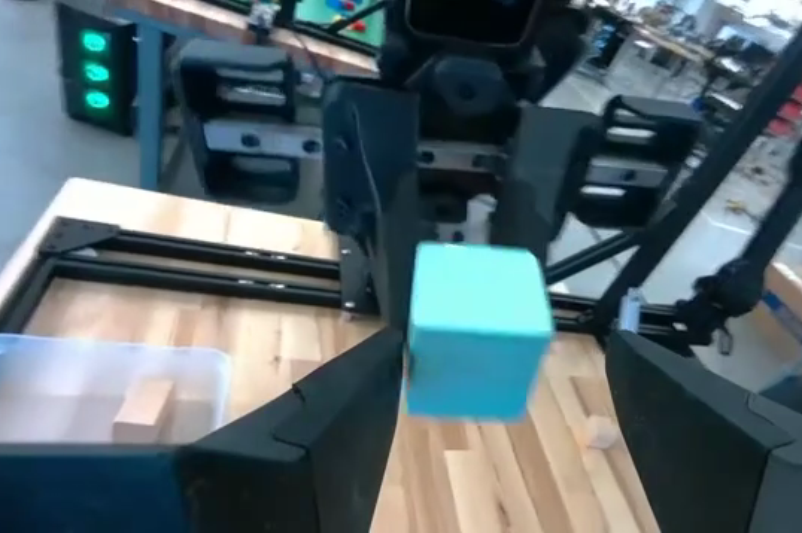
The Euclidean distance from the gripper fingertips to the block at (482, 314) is 0.014 metres.
